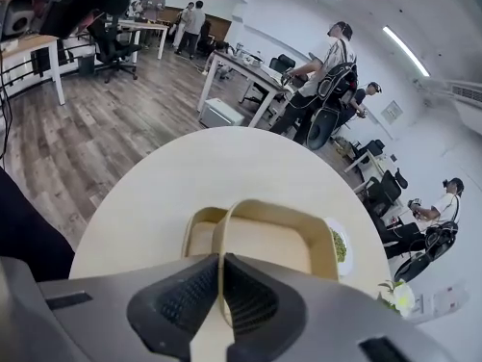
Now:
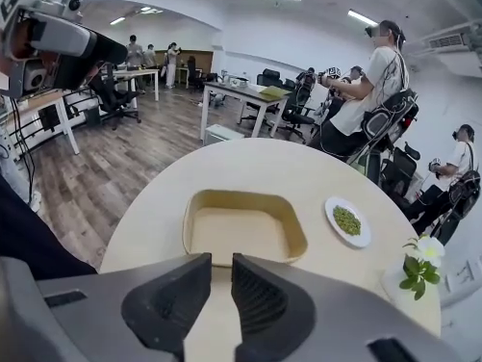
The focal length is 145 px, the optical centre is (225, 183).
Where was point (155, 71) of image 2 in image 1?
[164, 28]
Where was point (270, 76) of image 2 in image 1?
[285, 63]
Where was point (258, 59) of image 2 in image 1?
[277, 42]
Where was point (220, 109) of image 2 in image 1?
[225, 82]
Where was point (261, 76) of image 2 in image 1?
[275, 60]
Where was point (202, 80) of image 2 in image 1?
[212, 48]
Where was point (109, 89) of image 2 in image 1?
[109, 38]
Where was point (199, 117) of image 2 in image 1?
[201, 87]
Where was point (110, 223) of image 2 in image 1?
[86, 187]
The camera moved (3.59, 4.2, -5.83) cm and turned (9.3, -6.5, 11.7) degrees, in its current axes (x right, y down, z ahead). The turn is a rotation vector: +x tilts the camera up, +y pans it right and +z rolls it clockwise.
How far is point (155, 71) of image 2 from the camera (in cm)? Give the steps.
In image 1: (164, 28)
Lens distortion: too large to triangulate
Depth ~ 259.9 cm
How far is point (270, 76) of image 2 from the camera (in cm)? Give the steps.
In image 1: (285, 63)
Lens distortion: too large to triangulate
Depth ~ 260.1 cm
